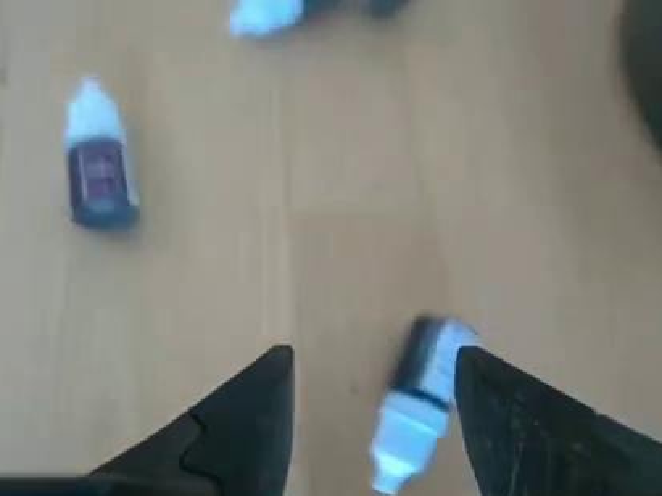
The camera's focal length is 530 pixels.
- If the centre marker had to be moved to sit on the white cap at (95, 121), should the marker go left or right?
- left
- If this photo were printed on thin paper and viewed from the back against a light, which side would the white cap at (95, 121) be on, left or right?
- right
